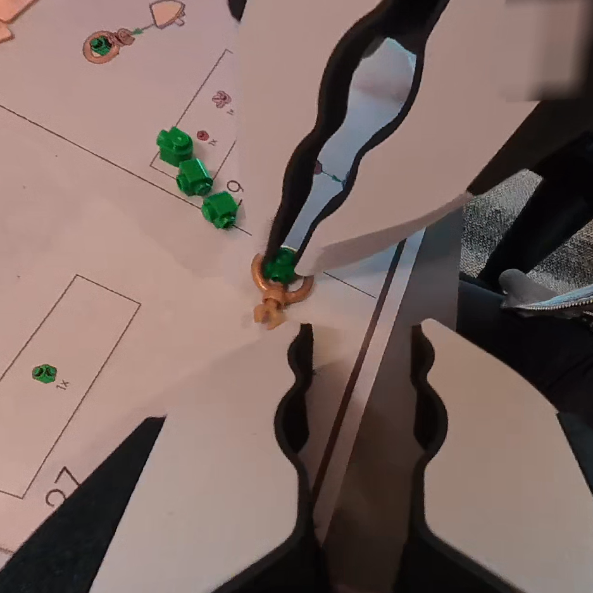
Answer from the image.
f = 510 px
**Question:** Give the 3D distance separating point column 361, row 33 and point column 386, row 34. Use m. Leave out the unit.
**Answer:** 0.020

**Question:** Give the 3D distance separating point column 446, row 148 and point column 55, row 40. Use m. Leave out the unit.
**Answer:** 0.123

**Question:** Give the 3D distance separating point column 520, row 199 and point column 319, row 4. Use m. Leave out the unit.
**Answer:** 1.196

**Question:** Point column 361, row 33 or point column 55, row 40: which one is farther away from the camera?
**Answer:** point column 55, row 40

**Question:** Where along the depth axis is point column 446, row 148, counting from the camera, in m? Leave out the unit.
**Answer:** 0.113

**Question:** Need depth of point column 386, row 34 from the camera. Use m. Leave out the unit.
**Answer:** 0.129

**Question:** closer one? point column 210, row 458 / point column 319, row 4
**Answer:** point column 210, row 458

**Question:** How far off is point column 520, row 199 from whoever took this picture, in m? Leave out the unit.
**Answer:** 1.170

